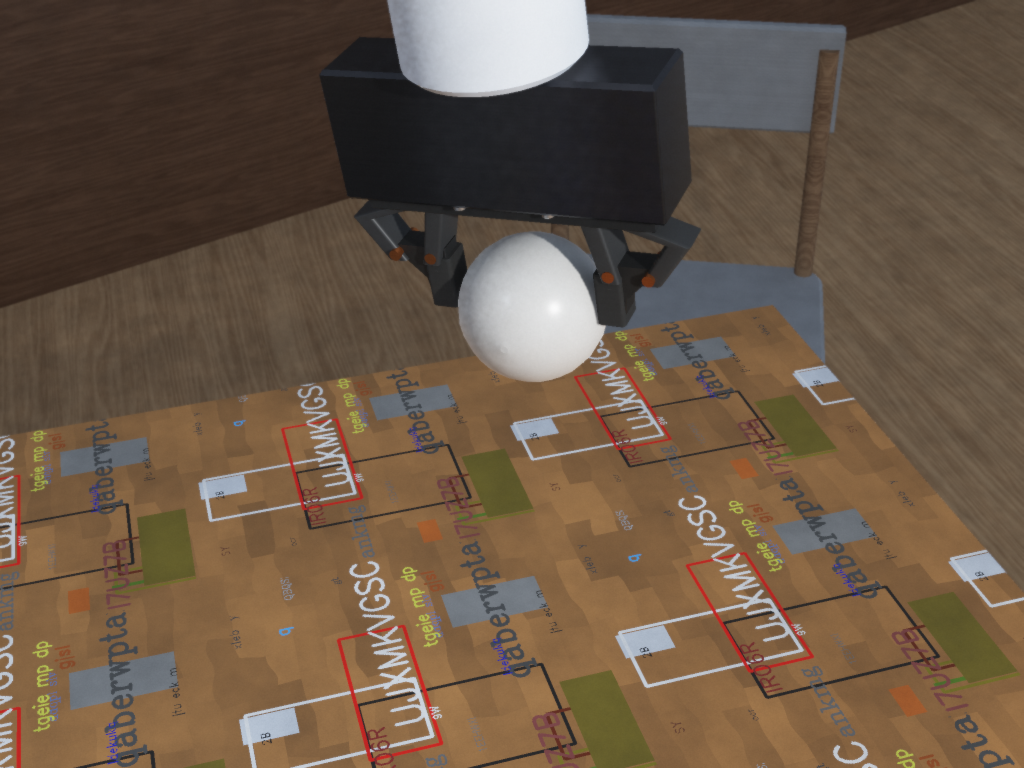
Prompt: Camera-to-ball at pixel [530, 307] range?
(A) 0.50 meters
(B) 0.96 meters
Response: (A)

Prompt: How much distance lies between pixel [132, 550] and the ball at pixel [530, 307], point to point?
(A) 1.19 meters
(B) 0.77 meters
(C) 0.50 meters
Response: (C)

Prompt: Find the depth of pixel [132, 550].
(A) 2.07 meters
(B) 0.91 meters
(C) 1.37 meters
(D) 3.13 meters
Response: (B)

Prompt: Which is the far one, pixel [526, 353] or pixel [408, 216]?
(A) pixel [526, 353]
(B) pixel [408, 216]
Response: (B)

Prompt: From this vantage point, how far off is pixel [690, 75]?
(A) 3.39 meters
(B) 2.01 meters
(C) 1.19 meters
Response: (B)

